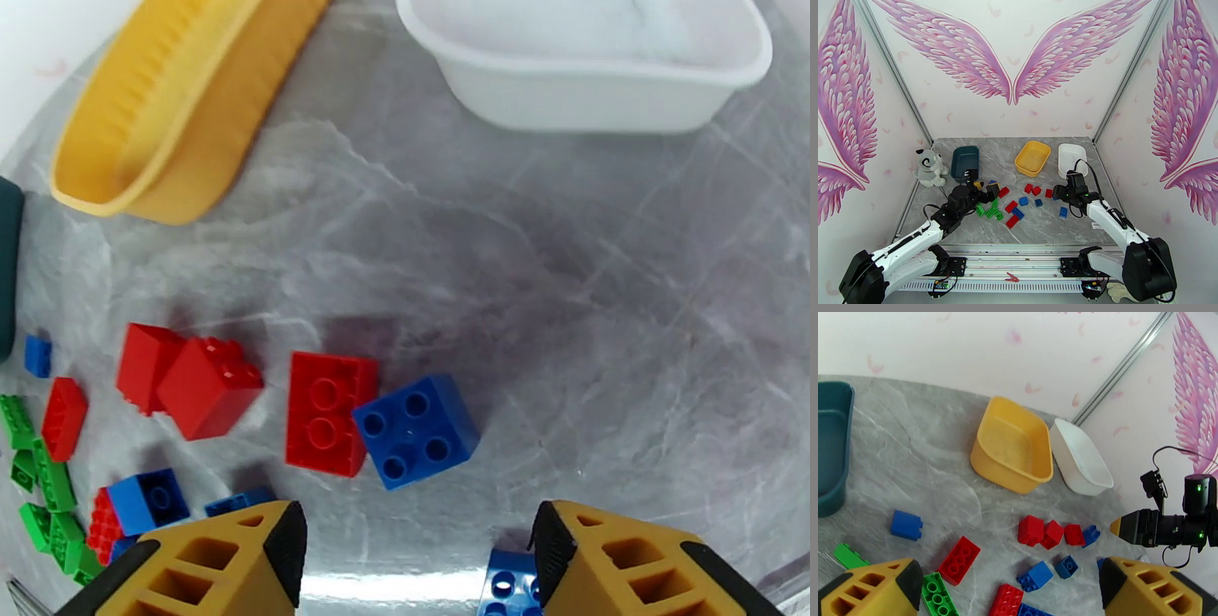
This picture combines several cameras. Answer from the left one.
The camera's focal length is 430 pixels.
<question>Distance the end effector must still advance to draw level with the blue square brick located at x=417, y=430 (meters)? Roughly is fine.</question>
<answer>0.05 meters.</answer>
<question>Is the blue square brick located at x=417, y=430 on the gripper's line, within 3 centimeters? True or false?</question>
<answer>True.</answer>
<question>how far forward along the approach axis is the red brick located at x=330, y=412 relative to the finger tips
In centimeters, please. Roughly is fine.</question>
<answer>7 centimeters.</answer>
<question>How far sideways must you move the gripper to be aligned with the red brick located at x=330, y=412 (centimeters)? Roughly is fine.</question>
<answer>4 centimeters left.</answer>
